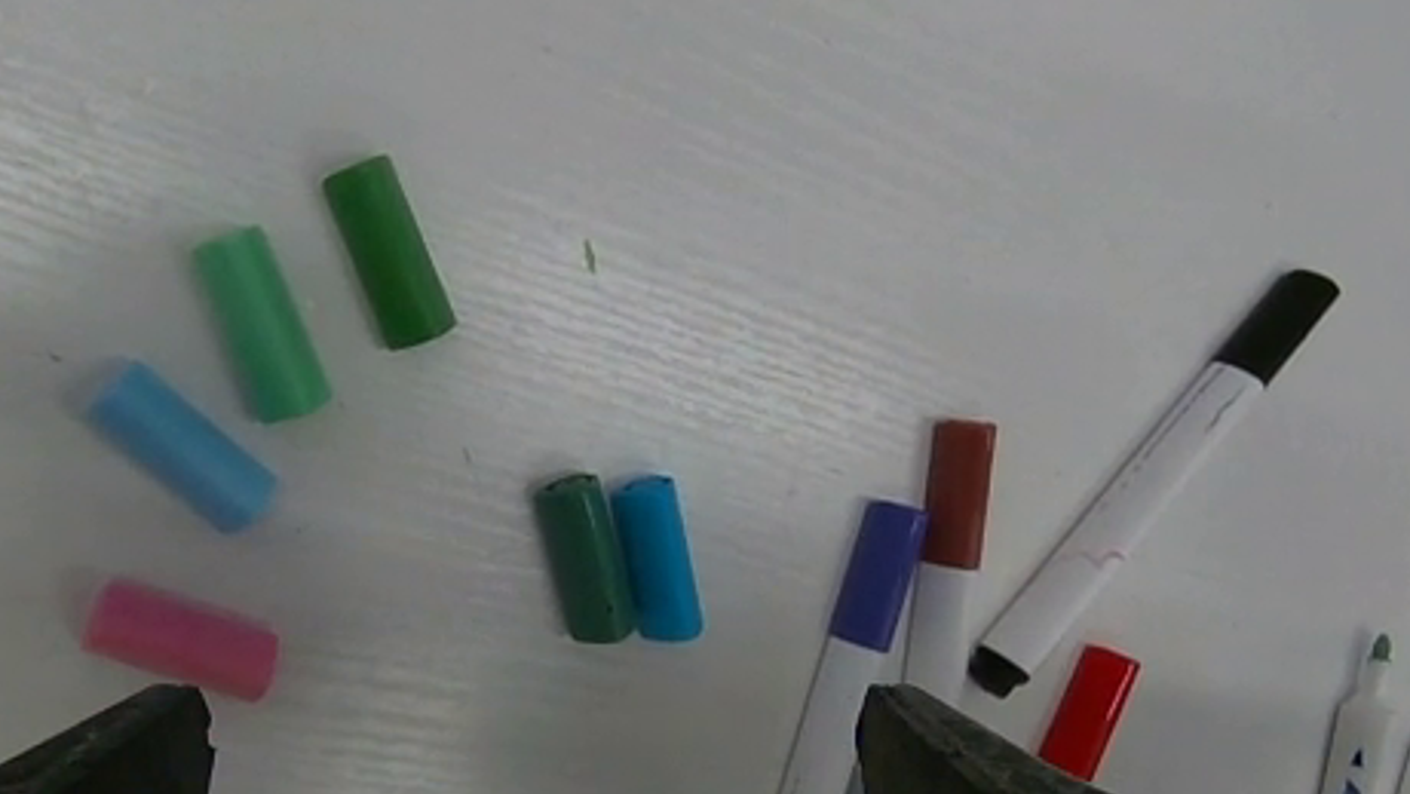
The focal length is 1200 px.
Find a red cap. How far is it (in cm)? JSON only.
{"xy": [960, 439], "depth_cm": 24.5}
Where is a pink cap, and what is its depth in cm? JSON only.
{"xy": [185, 639], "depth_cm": 19.9}
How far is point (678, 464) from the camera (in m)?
0.229
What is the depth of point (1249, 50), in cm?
25.6
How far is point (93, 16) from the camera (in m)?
0.179
